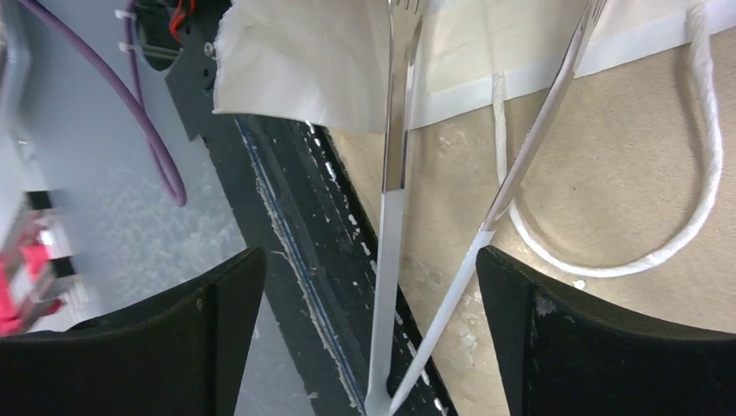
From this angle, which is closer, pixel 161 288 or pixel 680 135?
pixel 680 135

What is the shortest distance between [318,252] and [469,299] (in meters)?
0.109

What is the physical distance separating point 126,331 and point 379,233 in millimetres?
163

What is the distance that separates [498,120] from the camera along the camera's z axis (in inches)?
7.27

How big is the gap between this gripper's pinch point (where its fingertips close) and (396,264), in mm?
79

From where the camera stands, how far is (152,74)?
34.7 cm

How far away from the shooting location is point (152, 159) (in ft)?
1.203

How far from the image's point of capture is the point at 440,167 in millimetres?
207

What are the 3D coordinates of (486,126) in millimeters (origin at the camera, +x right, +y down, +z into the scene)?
(56, -44, 189)

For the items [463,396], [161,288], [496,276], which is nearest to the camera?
[496,276]

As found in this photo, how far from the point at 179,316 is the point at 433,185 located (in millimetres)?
154

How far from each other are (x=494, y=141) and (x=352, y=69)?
0.257ft

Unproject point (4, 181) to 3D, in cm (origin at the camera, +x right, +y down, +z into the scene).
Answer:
(-66.7, -5.7, 66.6)

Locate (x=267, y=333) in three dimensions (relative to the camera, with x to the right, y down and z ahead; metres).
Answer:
(-0.088, 0.098, 0.305)

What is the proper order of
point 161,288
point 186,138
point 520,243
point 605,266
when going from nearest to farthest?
point 605,266
point 520,243
point 186,138
point 161,288

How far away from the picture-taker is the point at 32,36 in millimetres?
486

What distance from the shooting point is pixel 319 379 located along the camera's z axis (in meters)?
0.278

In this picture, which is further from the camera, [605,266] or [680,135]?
[605,266]

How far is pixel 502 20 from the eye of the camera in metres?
0.176

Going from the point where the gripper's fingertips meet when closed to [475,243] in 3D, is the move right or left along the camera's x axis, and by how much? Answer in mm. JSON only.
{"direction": "right", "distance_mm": 54}

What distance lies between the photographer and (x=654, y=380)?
5.6cm

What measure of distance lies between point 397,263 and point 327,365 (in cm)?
10.3

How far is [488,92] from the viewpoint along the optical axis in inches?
7.31

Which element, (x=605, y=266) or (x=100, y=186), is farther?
(x=100, y=186)

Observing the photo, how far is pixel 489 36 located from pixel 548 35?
2.7 cm

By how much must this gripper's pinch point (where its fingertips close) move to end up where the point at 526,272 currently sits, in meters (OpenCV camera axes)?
(0.047, 0.002, -0.038)

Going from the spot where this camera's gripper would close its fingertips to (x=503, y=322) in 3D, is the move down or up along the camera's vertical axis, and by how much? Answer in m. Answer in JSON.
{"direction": "down", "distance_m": 0.019}
